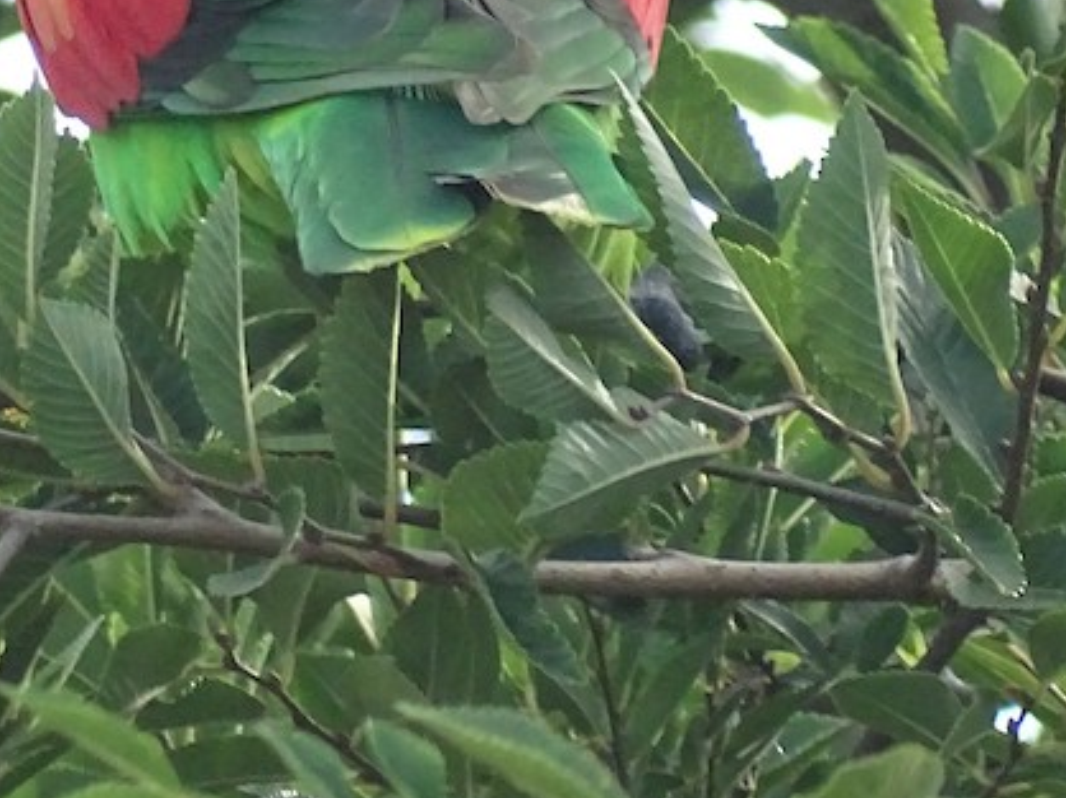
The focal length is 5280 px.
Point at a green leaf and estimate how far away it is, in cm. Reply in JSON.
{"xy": [847, 279], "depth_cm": 85.9}
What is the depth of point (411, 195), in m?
0.989
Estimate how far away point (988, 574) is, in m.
0.839
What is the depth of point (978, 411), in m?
0.872
